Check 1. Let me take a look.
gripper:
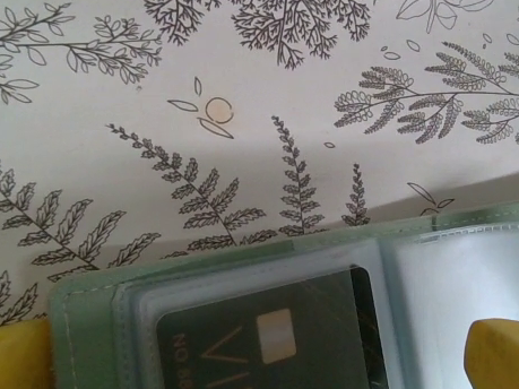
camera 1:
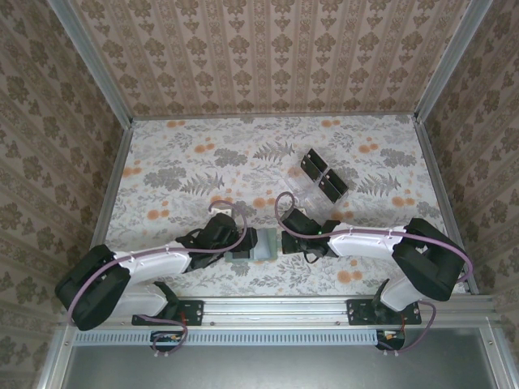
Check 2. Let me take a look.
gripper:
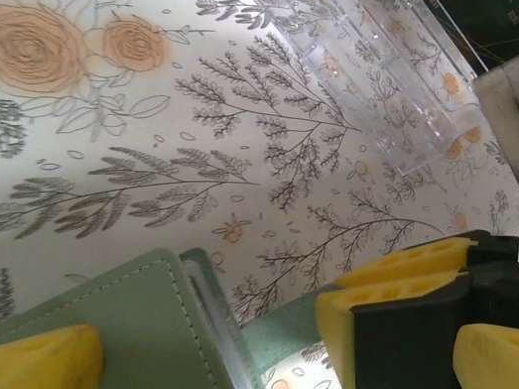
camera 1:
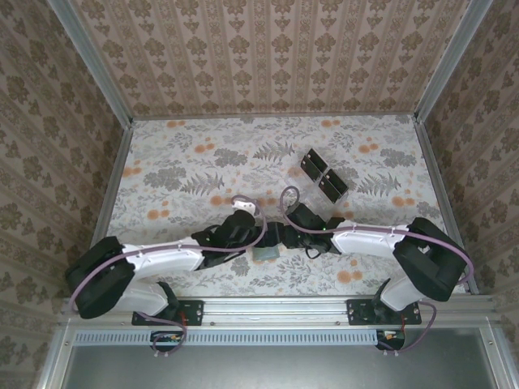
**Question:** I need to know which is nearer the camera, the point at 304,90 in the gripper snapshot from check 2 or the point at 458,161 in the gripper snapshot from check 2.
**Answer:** the point at 304,90 in the gripper snapshot from check 2

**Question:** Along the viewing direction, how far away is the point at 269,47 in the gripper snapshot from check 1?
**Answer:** 12.6 centimetres

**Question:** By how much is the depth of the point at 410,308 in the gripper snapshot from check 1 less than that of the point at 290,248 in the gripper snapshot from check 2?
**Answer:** 7.9 centimetres

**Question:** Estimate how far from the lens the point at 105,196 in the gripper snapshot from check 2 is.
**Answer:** 15.8 centimetres

